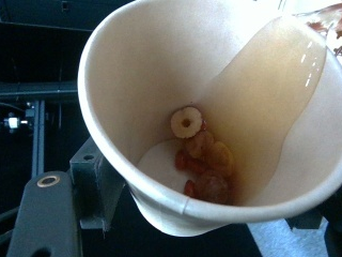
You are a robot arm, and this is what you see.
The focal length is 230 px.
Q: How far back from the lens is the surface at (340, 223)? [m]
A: roughly 0.064m
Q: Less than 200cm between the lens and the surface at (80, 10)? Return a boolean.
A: true
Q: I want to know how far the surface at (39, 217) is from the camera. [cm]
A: roughly 5.7cm
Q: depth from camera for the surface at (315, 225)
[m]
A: roughly 0.075m
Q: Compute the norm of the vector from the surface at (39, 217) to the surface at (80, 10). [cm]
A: roughly 107.8cm
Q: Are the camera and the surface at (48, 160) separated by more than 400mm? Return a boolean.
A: true
